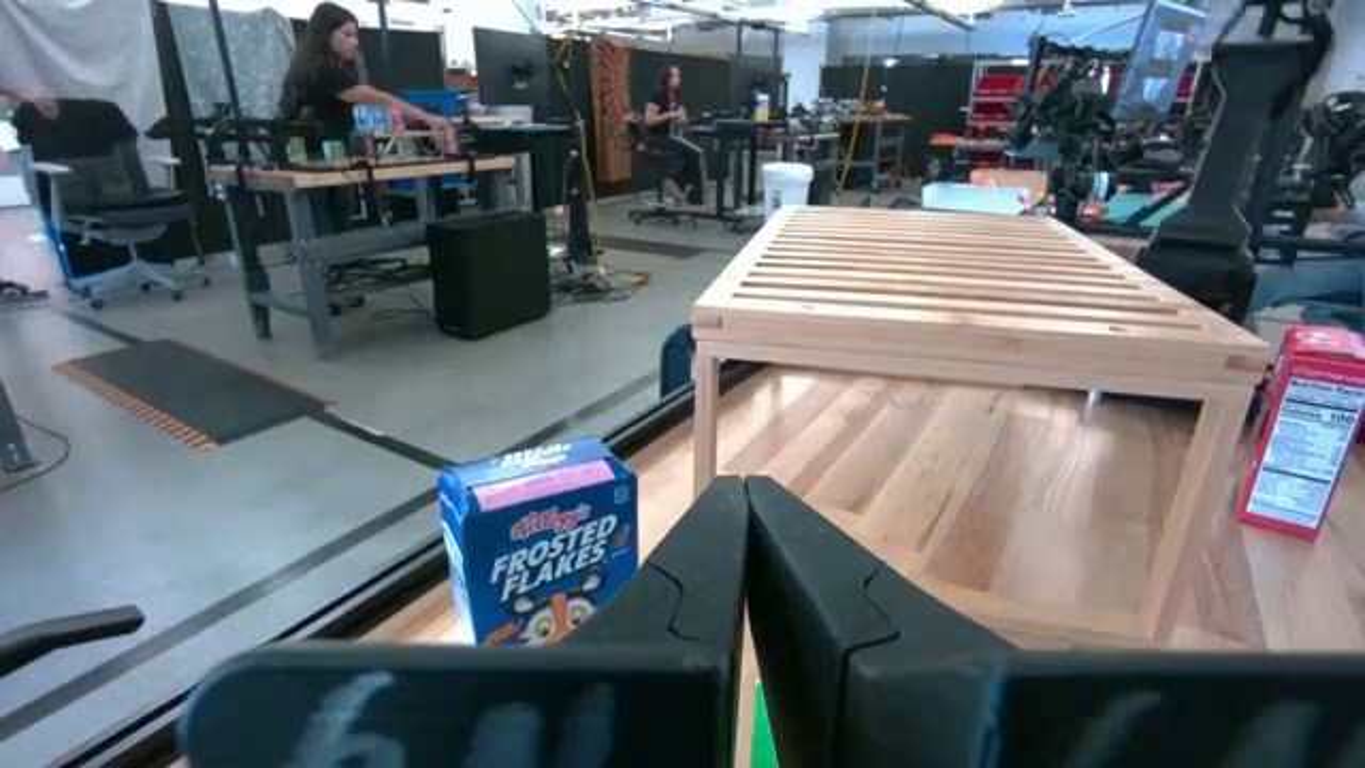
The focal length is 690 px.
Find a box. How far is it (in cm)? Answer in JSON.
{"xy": [538, 504], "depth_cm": 26.2}
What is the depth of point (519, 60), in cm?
433.1
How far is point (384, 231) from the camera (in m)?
3.451
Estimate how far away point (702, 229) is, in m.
6.301
